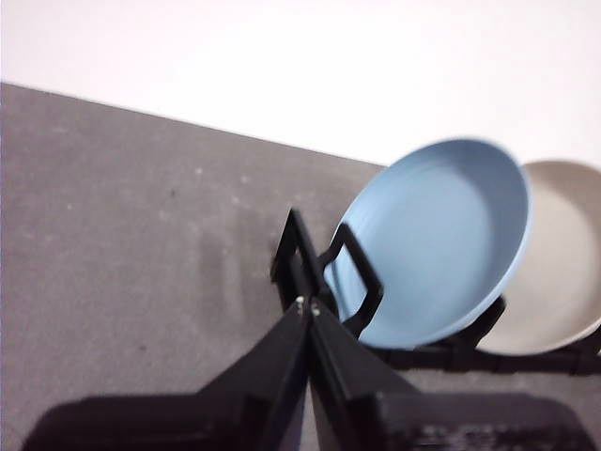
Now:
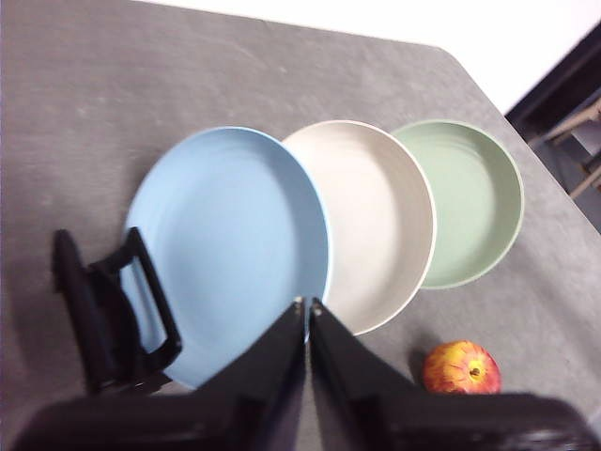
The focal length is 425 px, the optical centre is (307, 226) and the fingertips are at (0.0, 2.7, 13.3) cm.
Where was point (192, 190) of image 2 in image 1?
[393, 205]
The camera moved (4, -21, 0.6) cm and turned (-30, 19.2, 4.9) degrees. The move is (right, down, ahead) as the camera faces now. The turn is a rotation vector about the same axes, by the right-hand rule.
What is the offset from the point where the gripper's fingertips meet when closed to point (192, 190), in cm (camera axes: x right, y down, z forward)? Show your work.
Match in image 1: (393, 205)
Lens distortion: small
With the camera's turn undone = (393, 205) rotated by (30, -19.2, -4.9) degrees = (235, -51)
Disparity in y = -51 - 190 = -241 px
Pixels from centre = -51 - 226 = -277 px
Depth = (focal length × move down - pixels from centre × move ahead) / disparity = (425 × (-21) - (-277) × 0.6) / (-241) = (-8925 - (-166.2)) / (-241) = -8758.8 / (-241) = 36.3 cm
Right of the camera = (x - centre x) × depth / focal length = (192 - 307) × 36.3 / 425 = -9.8 cm
Down from the camera = (y - centre y) × depth / focal length = (190 - 226) × 36.3 / 425 = -3.1 cm
From the fingertips = (right, down, depth) - fingertips = (-9.8, -3.1, 36.3) - (0.0, 2.7, 13.3) = (-9.8, -5.8, 23.0) cm
Between the fingers? no
